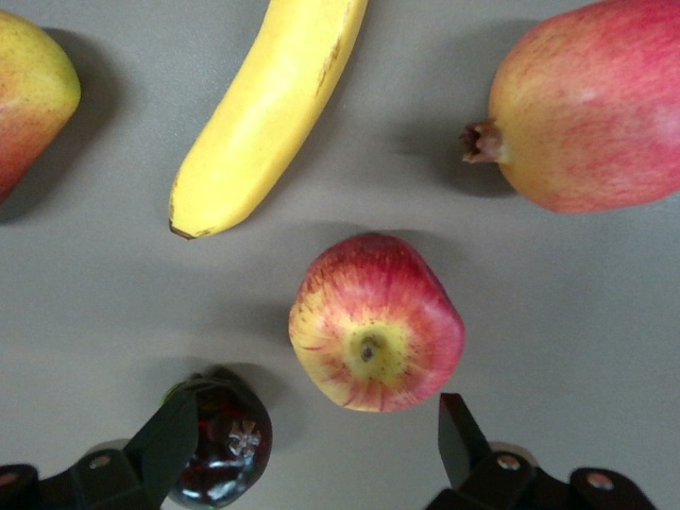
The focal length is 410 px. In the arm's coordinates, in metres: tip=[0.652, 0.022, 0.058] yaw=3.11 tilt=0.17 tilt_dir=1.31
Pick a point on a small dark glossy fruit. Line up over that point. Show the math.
Small dark glossy fruit: pixel (223, 441)
Spot straight below the gripper: (328, 344)
Offset right in the picture ≈ -0.046 m
Offset up in the picture ≈ -0.026 m
Picture right, in the arm's axes = (cos(yaw), sin(yaw)) = (cos(3.11), sin(3.11)) = (-1.000, 0.032)
Picture up, in the arm's axes = (-sin(yaw), cos(yaw)) = (-0.032, -1.000)
Move = offset right * picture right + offset up * picture up = -0.046 * (-1.000, 0.032) + (-0.026) * (-0.032, -1.000) = (0.047, 0.025) m
Target = tip + move = (0.652, 0.022) + (0.047, 0.025) = (0.699, 0.047) m
Distance to move = sqrt(0.047^2 + 0.025^2) = 0.053 m
Lined up to begin with (within 0.02 m)? 0.053 >= 0.02, so no
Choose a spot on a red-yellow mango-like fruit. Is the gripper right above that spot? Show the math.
Red-yellow mango-like fruit: pixel (31, 97)
Spot straight below the gripper: (328, 344)
Offset right in the picture ≈ -0.110 m
Offset up in the picture ≈ 0.126 m
Picture right, in the arm's axes = (cos(yaw), sin(yaw)) = (cos(3.11), sin(3.11)) = (-1.000, 0.032)
Picture up, in the arm's axes = (-sin(yaw), cos(yaw)) = (-0.032, -1.000)
Move = offset right * picture right + offset up * picture up = -0.110 * (-1.000, 0.032) + 0.126 * (-0.032, -1.000) = (0.106, -0.130) m
Target = tip + move = (0.652, 0.022) + (0.106, -0.130) = (0.758, -0.108) m
Distance to move = sqrt(0.106^2 + (-0.130)^2) = 0.168 m
Lined up (within 0.02 m)? 0.168 >= 0.02, so no
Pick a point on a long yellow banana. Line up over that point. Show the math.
Long yellow banana: pixel (267, 105)
Spot straight below the gripper: (328, 344)
Offset right in the picture ≈ -0.018 m
Offset up in the picture ≈ 0.119 m
Picture right, in the arm's axes = (cos(yaw), sin(yaw)) = (cos(3.11), sin(3.11)) = (-1.000, 0.032)
Picture up, in the arm's axes = (-sin(yaw), cos(yaw)) = (-0.032, -1.000)
Move = offset right * picture right + offset up * picture up = -0.018 * (-1.000, 0.032) + 0.119 * (-0.032, -1.000) = (0.014, -0.120) m
Target = tip + move = (0.652, 0.022) + (0.014, -0.120) = (0.666, -0.098) m
Distance to move = sqrt(0.014^2 + (-0.120)^2) = 0.121 m
Lined up to begin with (within 0.02 m)? 0.121 >= 0.02, so no
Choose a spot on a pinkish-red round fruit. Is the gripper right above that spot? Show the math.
Pinkish-red round fruit: pixel (596, 105)
Spot straight below the gripper: (328, 344)
Offset right in the picture ≈ 0.088 m
Offset up in the picture ≈ 0.115 m
Picture right, in the arm's axes = (cos(yaw), sin(yaw)) = (cos(3.11), sin(3.11)) = (-1.000, 0.032)
Picture up, in the arm's axes = (-sin(yaw), cos(yaw)) = (-0.032, -1.000)
Move = offset right * picture right + offset up * picture up = 0.088 * (-1.000, 0.032) + 0.115 * (-0.032, -1.000) = (-0.092, -0.112) m
Target = tip + move = (0.652, 0.022) + (-0.092, -0.112) = (0.560, -0.090) m
Distance to move = sqrt((-0.092)^2 + (-0.112)^2) = 0.145 m
Lined up (within 0.02 m)? 0.145 >= 0.02, so no
